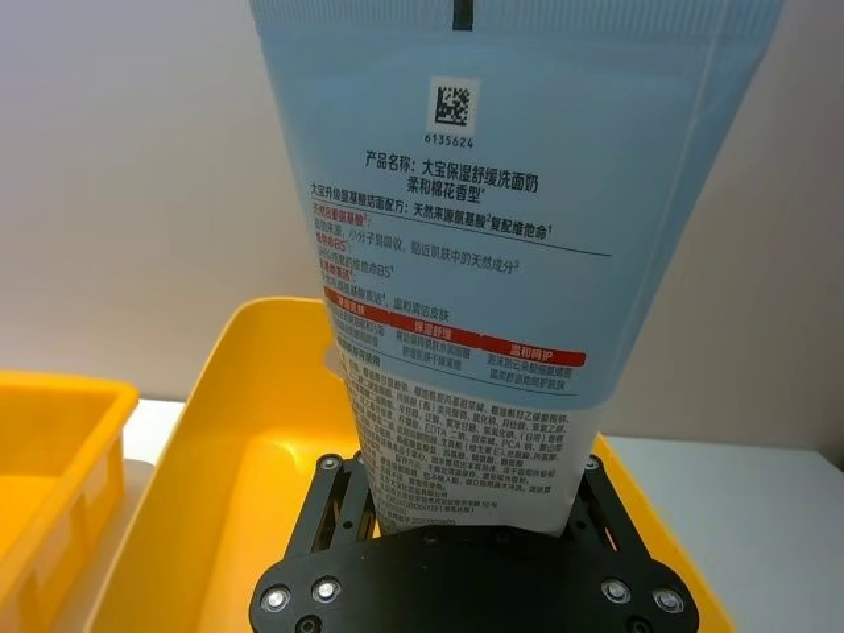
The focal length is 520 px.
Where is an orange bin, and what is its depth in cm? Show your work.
Pixel: (60, 421)
Opposite edges: (68, 377), (68, 591)
Size in the image = 591 - 377 = 214 px
Physical size ≈ 11.9 cm
Distance from the camera = focal length · physical size / size in the image = 520 · 11.9 / 214 = 28.9 cm
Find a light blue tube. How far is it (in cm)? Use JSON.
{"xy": [503, 174], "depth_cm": 7.6}
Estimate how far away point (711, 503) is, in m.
0.45
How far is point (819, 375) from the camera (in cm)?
49.8
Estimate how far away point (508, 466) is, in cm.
10.9
